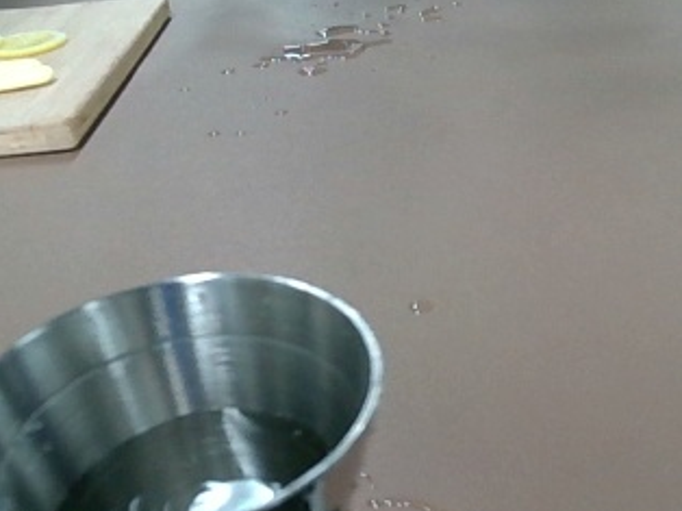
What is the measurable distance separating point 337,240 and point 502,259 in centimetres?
7.3

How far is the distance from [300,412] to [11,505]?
0.038 m

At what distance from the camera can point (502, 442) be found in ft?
0.815

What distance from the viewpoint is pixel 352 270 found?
34.7 cm

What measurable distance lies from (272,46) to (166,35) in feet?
0.369

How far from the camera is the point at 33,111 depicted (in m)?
0.511

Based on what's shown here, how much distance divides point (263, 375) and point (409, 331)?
0.193 meters

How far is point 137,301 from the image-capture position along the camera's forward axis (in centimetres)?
11.2

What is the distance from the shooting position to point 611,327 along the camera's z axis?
296 mm

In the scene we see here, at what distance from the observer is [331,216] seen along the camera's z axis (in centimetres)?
39.5

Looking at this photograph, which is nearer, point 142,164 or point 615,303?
point 615,303

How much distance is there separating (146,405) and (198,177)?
0.343 meters

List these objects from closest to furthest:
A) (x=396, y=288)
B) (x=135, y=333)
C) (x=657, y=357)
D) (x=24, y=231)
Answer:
1. (x=135, y=333)
2. (x=657, y=357)
3. (x=396, y=288)
4. (x=24, y=231)

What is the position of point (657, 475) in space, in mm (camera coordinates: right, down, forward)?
(89, 62, 230)

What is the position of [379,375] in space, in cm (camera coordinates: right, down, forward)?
(0.4, 1.3, 9.1)

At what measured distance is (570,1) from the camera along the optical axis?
2.409 feet

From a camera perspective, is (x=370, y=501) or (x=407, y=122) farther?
(x=407, y=122)

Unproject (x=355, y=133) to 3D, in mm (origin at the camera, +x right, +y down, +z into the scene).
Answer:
(9, -69, 490)

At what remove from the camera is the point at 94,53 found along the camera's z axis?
24.35 inches

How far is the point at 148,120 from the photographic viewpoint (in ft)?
1.757

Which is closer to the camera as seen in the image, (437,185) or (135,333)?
(135,333)

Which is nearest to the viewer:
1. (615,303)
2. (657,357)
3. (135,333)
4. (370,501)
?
(135,333)

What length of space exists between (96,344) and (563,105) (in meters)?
0.440
